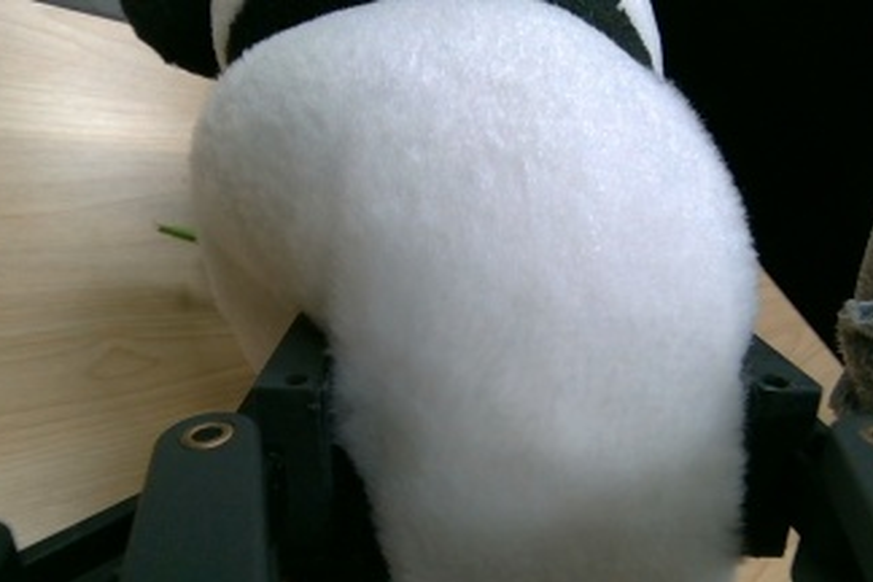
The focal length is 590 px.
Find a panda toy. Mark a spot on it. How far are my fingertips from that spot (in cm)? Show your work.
Where the fingertips would meet: at (499, 333), depth ≈ 11.2 cm
Panda toy: at (483, 270), depth ≈ 7.6 cm
Forward = object depth − fingertip depth = 7.6 − 11.2 = -3.6 cm
Right of the fingertips ≈ -0.5 cm
Down from the fingertips ≈ -0.9 cm
Distance = √(forward² + right² + down²) = √((-3.6)² + (-0.5)² + (-0.9)²) = 3.7 cm
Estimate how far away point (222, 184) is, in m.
0.095
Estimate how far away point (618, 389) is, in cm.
7.6
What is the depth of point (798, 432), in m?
0.078
